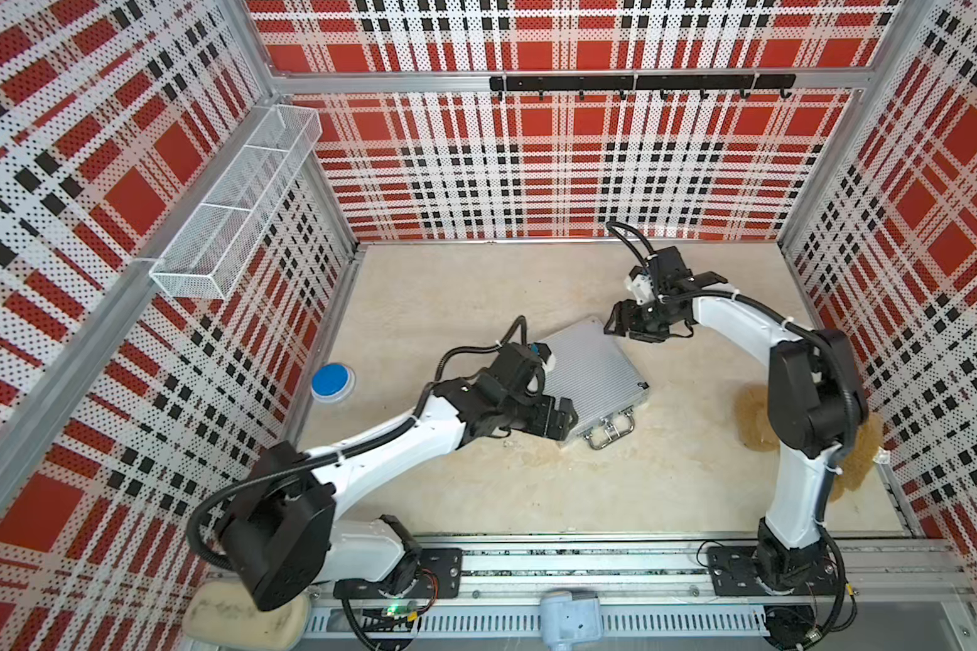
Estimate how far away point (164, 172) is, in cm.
68.0
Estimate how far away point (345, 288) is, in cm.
116.9
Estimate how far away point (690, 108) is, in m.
0.988
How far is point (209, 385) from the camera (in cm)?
76.2
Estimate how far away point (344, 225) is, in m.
1.204
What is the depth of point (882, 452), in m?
0.749
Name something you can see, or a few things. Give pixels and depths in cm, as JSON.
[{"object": "white wire mesh basket", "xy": [205, 260], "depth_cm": 69.1}, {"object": "blue white round button", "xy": [330, 385], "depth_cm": 94.3}]
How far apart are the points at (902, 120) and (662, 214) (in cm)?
53.0
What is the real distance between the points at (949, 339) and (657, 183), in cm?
65.6
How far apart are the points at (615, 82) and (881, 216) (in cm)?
59.6
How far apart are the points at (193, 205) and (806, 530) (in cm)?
99.8
